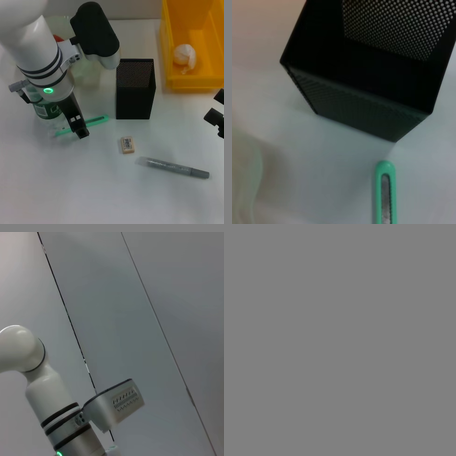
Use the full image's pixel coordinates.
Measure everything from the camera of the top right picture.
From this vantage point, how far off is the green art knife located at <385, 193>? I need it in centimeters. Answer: 22.0
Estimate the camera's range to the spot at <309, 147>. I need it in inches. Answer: 9.2
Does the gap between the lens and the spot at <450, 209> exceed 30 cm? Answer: No
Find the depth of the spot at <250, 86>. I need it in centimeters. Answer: 24.8
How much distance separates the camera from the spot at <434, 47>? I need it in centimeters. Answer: 21.0
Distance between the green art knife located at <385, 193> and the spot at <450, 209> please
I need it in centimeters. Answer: 4.9
